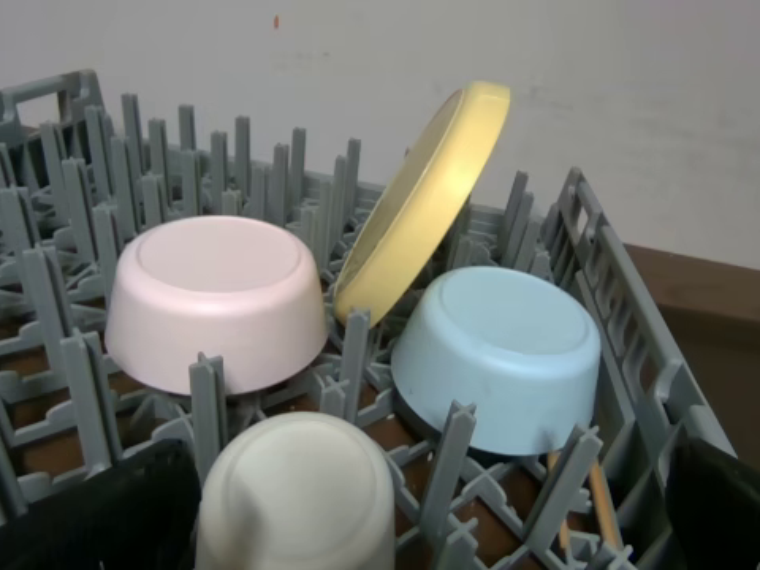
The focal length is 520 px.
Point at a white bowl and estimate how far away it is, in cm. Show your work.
Pixel: (216, 292)
Endpoints: (110, 304), (322, 304)
Size in pixels = 322 - 110 = 212 px
Actual size ~ 10.3 cm
Distance = focal length * actual size / size in pixels = 520 * 10.3 / 212 = 25.3 cm
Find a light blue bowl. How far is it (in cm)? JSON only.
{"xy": [496, 349], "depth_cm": 24.1}
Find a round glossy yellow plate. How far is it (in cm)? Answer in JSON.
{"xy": [423, 198], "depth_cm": 25.1}
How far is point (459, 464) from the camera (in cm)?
21.7
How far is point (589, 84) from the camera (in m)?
0.536
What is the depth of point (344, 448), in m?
0.165
